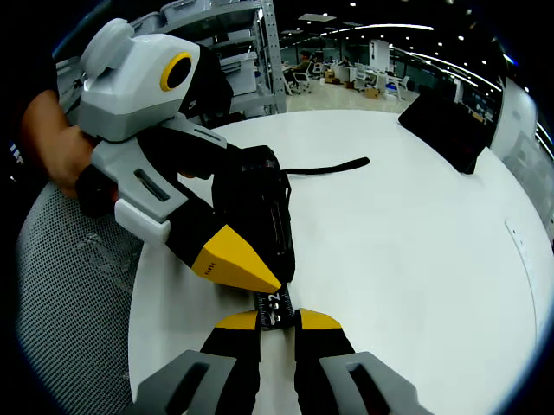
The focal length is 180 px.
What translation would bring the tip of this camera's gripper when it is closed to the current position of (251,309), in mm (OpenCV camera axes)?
(-26, 10, 8)

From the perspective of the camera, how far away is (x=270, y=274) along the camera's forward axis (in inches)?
4.16

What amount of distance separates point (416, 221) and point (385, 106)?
3.436 meters

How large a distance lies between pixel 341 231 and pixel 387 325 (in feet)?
0.324

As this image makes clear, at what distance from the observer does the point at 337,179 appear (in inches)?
8.81

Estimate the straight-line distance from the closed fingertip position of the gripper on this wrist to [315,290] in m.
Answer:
0.029

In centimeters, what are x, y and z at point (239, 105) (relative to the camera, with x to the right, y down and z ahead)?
(-21.8, -63.2, 86.7)

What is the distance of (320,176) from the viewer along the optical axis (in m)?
0.230

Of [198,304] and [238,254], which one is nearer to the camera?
[238,254]

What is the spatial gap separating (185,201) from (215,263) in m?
0.037

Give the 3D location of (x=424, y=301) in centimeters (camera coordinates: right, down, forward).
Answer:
(12.5, 7.0, 10.8)

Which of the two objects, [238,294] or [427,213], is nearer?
[238,294]

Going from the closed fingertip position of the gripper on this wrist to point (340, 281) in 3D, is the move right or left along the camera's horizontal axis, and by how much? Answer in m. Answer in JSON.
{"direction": "right", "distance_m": 0.047}

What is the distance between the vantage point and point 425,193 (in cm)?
18.4

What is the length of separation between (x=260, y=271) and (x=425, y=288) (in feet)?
0.470

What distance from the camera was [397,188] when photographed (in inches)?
7.76

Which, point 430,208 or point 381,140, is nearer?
point 430,208

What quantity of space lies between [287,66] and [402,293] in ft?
17.358

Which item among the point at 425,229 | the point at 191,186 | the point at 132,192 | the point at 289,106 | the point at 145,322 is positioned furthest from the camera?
the point at 289,106

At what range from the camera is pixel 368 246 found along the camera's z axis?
154mm

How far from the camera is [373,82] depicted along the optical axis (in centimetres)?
263.2

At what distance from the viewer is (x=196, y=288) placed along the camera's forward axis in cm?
14.7

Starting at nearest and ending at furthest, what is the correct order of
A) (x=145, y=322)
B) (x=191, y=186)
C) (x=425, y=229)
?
(x=145, y=322) < (x=425, y=229) < (x=191, y=186)

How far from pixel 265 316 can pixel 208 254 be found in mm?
53

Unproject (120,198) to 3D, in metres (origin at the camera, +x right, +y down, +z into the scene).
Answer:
(-0.079, -0.010, 0.067)

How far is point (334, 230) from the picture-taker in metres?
0.173

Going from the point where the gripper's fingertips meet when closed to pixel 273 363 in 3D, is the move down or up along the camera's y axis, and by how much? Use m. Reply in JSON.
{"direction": "down", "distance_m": 0.041}
